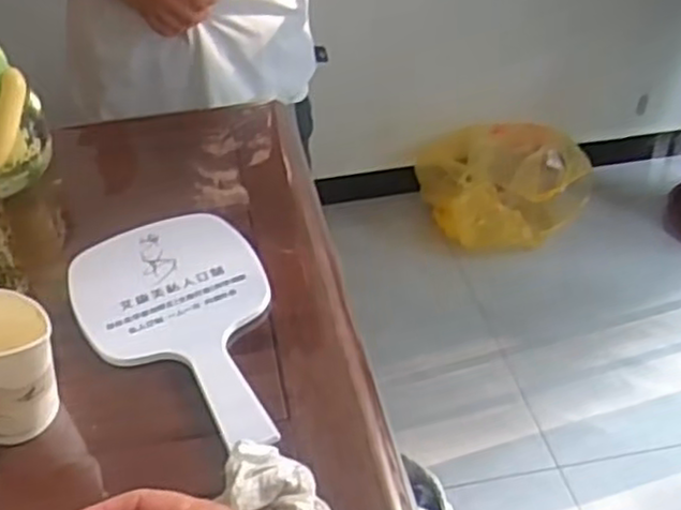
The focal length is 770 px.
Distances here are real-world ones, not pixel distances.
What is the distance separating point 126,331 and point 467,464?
2.930ft

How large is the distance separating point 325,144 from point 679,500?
1440 millimetres

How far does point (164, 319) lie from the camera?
580 millimetres

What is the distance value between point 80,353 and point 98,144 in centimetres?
63.7

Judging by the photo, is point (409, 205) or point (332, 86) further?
point (332, 86)

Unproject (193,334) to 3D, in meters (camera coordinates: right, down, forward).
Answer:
(-0.109, 0.059, 0.567)

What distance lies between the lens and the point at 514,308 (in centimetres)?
160.6

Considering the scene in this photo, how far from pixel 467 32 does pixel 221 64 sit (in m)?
1.161

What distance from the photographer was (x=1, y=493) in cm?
52.7

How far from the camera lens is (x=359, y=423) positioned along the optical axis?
519mm

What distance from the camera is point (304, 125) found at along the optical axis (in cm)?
111.8

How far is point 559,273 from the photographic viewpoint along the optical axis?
166.4 centimetres

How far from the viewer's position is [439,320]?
1.729 meters

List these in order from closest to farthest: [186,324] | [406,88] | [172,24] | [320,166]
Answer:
[186,324]
[172,24]
[406,88]
[320,166]

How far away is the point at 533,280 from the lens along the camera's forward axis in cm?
164.9

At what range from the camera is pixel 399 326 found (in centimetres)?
181.2

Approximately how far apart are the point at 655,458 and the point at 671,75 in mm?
782

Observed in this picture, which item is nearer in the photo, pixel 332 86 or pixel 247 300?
pixel 247 300

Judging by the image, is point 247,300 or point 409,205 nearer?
point 247,300

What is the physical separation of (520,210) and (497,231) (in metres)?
0.105

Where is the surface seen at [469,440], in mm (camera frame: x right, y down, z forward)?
(218, 316, 1342)

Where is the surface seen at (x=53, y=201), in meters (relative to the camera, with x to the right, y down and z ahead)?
(-0.288, -0.053, 0.759)

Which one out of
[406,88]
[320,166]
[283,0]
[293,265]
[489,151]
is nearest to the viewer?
[293,265]
